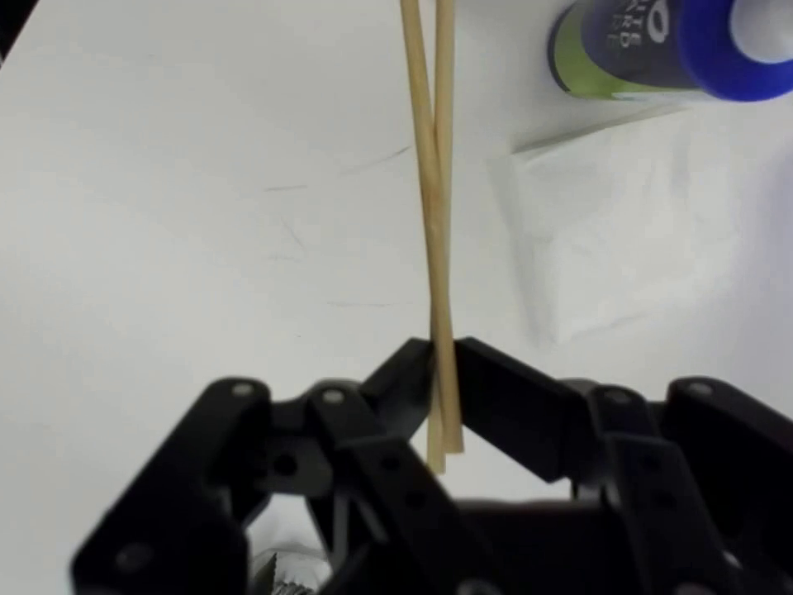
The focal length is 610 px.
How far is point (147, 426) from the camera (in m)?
0.392
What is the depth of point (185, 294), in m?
0.362
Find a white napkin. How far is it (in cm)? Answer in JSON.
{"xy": [615, 195], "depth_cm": 32.7}
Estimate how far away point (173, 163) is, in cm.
33.7
